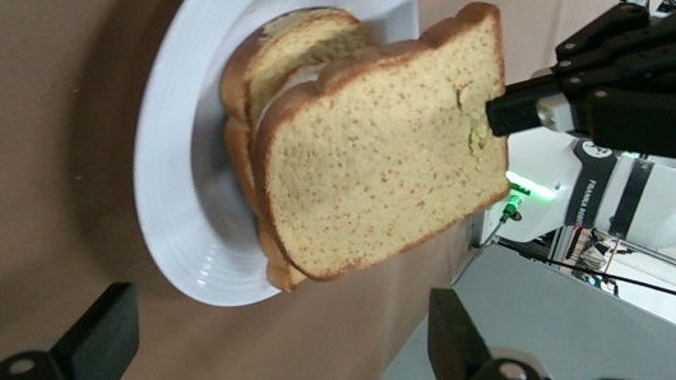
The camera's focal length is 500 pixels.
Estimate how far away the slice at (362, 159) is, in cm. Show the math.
Actual size ≈ 13.7 cm
Edge pixels: (259, 203), (484, 108)
Size in pixels = sqrt((484 - 259)^2 + (203 - 108)^2) = 244 px
Depth = focal length * actual size / size in pixels = 500 * 13.7 / 244 = 28.1 cm
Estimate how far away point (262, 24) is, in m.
0.255
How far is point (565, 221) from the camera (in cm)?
69.9
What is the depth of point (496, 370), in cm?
10.6
